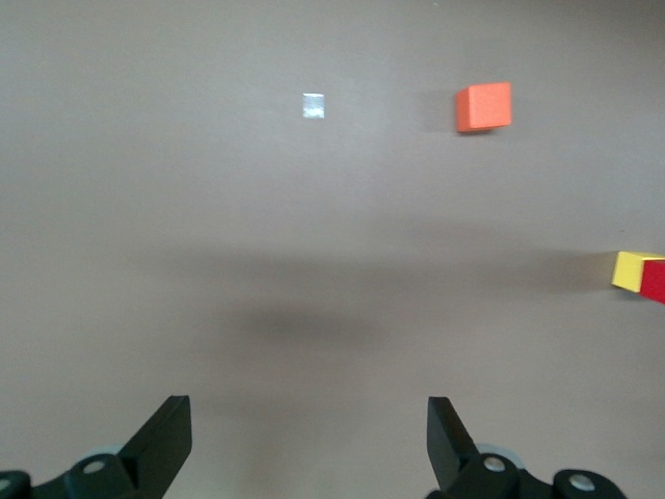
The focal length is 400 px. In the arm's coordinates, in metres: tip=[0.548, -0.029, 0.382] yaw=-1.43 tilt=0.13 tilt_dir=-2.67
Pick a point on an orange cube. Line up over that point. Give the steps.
Orange cube: pixel (483, 104)
Where the gripper would land: (315, 239)
Gap right in the picture ≈ 0.205 m
Gap up in the picture ≈ 0.166 m
Picture right, in the arm's axes = (cos(yaw), sin(yaw)) = (cos(-1.43), sin(-1.43)) = (0.140, -0.990)
Picture up, in the arm's axes = (-sin(yaw), cos(yaw)) = (0.990, 0.140)
Move = gap right × picture right + gap up × picture up = 0.205 × (0.140, -0.990) + 0.166 × (0.990, 0.140) = (0.193, -0.180) m
New position = tip + move = (0.548, -0.029) + (0.193, -0.180) = (0.741, -0.209) m
Distance to move = √(0.193² + (-0.180)²) = 0.264 m
Lined up before the move (within 0.02 m)? 0.264 ≥ 0.02, so no
